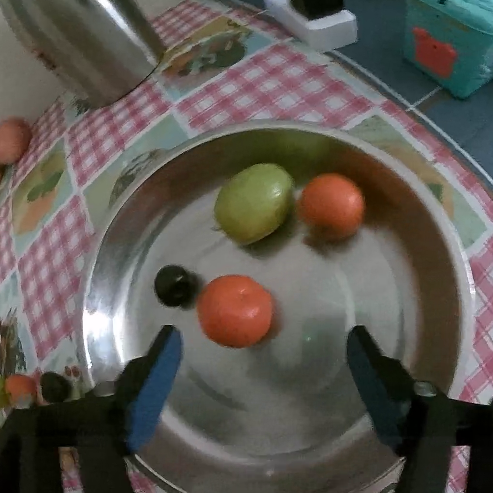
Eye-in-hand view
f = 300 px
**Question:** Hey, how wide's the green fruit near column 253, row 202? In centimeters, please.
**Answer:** Around 5.0 cm

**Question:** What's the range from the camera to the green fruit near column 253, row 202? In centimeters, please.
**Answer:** Around 16.1 cm

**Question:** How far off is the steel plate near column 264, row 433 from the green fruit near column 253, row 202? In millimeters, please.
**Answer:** Around 137 mm

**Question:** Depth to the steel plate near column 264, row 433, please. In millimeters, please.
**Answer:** Around 156 mm

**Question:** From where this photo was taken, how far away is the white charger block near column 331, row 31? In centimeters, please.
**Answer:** Around 20.7 cm

